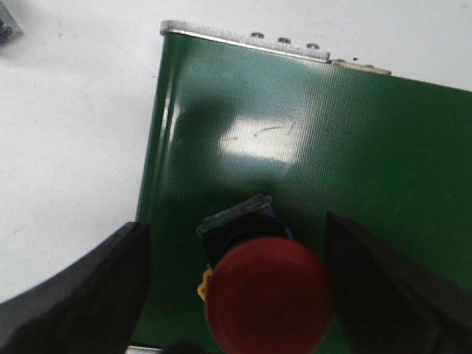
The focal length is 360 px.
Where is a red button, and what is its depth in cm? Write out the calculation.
Pixel: (269, 302)
Edge pixels: (206, 295), (332, 295)
Apparent size = 332 - 206 = 126 px
Physical size: about 3.8 cm
Depth = focal length * physical size / apparent size = 360 * 3.8 / 126 = 10.9 cm
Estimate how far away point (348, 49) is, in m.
0.241
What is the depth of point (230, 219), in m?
0.159
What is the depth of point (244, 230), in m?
0.149
